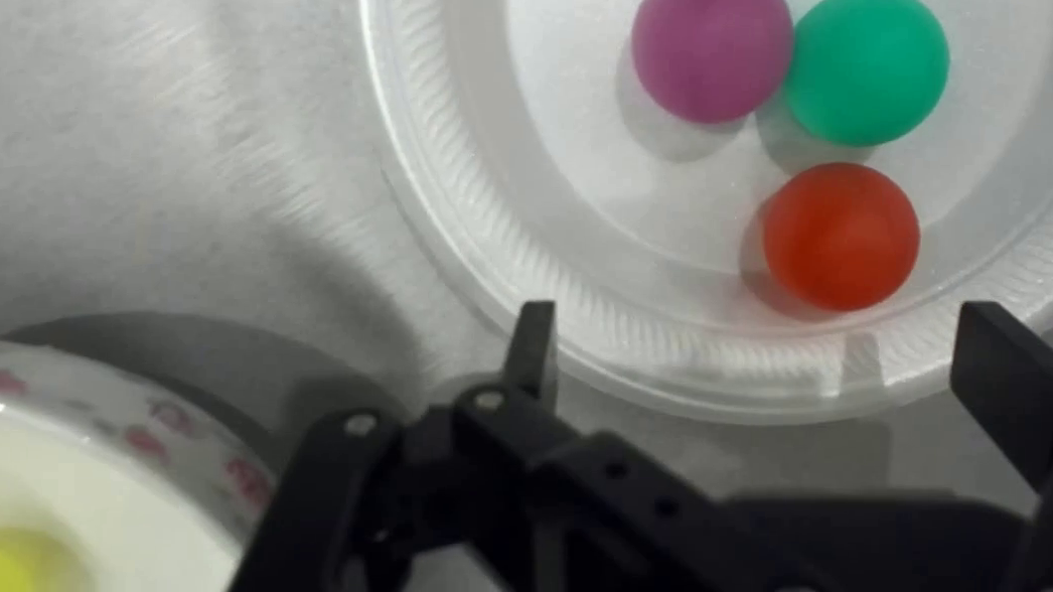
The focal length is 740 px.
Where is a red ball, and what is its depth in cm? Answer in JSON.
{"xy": [843, 237], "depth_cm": 18.4}
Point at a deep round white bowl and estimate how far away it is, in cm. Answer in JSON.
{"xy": [114, 512], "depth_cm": 20.6}
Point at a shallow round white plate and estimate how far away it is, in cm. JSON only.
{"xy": [566, 48], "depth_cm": 19.9}
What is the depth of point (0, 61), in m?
0.188
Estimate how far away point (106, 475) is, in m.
0.202
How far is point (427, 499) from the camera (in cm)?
11.3
